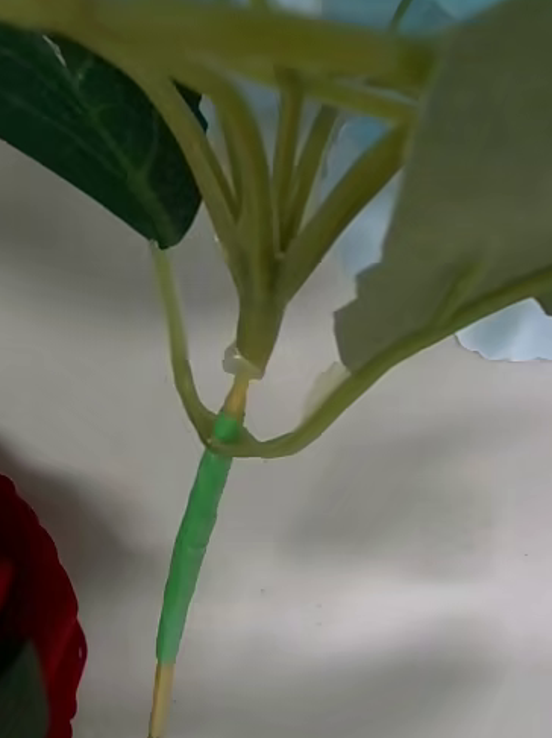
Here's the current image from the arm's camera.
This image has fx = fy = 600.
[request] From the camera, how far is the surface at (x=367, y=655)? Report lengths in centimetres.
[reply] 12.5 centimetres
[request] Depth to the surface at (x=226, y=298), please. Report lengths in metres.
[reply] 0.110 metres
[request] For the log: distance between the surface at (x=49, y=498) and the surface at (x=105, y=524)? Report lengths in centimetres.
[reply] 1.2 centimetres
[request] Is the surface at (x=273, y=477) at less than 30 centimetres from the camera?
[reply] Yes
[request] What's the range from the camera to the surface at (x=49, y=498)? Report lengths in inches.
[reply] 4.8 inches
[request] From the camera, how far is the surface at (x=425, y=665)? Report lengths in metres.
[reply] 0.125 metres
